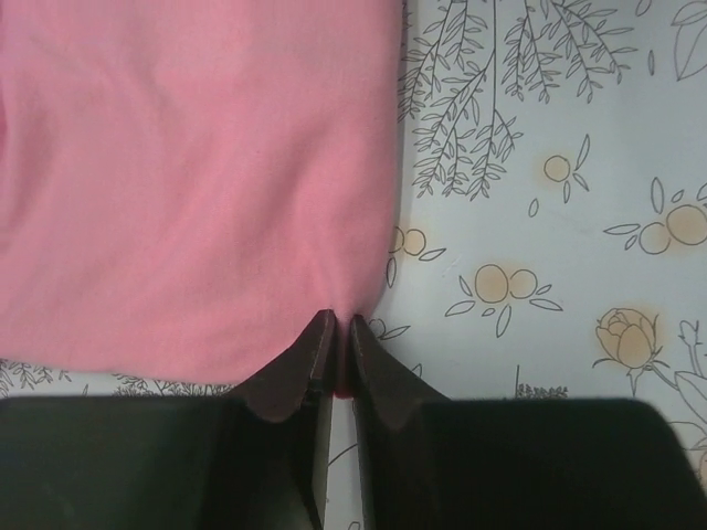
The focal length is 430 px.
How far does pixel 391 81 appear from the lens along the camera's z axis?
0.142m

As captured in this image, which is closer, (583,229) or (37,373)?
(583,229)

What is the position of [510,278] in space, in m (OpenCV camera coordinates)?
(0.055, 0.003, 0.142)

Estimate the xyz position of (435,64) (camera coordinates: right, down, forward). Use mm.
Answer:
(32, -71, 149)

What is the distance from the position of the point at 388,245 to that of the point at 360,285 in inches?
0.67

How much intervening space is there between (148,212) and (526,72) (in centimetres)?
14.1

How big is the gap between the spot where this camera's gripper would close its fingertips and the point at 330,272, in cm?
1.8

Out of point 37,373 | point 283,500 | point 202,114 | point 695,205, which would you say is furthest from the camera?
point 37,373

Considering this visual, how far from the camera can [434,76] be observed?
0.490ft

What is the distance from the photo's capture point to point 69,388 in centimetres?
18.0

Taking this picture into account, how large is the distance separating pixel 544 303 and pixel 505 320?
1.3 cm

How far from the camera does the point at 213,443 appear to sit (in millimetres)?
35

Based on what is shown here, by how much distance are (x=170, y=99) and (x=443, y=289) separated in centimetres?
11.9

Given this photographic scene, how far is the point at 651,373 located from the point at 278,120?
143 mm

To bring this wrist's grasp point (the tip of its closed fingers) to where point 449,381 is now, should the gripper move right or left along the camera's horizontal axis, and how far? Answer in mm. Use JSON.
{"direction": "right", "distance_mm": 37}

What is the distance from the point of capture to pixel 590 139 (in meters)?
0.138

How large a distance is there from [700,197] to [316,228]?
11.9 centimetres

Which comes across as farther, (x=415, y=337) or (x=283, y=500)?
(x=415, y=337)

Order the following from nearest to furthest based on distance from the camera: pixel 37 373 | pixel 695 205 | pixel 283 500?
pixel 283 500
pixel 695 205
pixel 37 373

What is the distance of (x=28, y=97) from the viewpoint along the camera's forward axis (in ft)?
0.543

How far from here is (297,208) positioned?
0.148 meters

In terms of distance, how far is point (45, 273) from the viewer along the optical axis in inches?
6.54

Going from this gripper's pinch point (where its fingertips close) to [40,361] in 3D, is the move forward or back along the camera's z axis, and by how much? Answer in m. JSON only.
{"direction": "forward", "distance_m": 0.020}

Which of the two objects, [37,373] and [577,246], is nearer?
[577,246]

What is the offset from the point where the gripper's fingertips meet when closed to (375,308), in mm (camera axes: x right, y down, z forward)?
(12, -4, 3)

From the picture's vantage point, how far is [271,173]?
14.6cm

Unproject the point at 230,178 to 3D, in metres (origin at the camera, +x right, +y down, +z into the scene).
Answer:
(-0.039, -0.031, 0.148)
